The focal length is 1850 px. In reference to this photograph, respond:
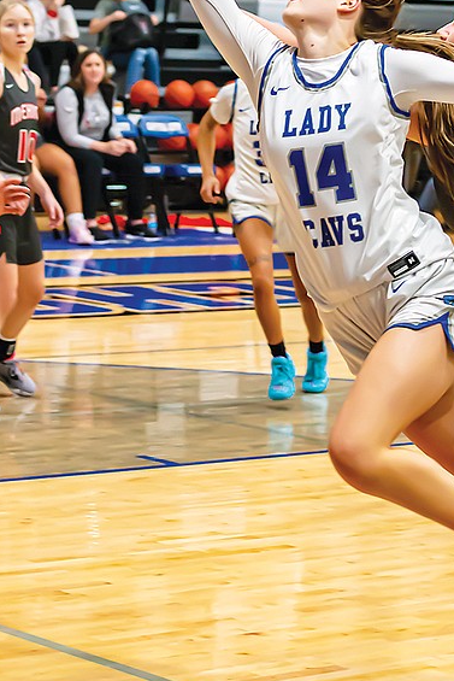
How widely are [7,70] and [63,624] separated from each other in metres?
3.54

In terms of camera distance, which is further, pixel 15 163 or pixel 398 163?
pixel 15 163

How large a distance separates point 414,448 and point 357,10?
342cm

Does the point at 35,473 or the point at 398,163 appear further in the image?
the point at 35,473

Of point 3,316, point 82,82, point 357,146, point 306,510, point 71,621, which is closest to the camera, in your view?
point 357,146

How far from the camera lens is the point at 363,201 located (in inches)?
148

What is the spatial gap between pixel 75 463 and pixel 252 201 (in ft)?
6.11

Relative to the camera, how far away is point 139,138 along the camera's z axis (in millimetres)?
14380

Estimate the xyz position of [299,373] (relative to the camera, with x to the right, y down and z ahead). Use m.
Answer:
(0.35, 0.16, 9.12)

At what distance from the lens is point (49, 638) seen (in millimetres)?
4680

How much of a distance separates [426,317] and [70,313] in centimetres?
699

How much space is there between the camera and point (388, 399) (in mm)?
3631

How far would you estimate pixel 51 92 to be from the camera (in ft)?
45.7

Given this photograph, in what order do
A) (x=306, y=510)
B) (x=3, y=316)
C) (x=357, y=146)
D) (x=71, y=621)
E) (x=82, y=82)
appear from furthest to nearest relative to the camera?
1. (x=82, y=82)
2. (x=3, y=316)
3. (x=306, y=510)
4. (x=71, y=621)
5. (x=357, y=146)

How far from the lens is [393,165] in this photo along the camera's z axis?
381 centimetres

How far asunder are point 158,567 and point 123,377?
10.9 feet

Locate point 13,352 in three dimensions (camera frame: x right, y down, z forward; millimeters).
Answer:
(-954, 52, 8375)

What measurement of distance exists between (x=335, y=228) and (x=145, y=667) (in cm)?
129

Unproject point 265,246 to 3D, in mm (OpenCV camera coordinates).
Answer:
(170, -413, 8171)

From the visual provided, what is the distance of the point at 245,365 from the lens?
9.15m

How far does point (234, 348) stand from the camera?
380 inches

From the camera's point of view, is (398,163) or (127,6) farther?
(127,6)

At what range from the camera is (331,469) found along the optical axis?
6.82 m
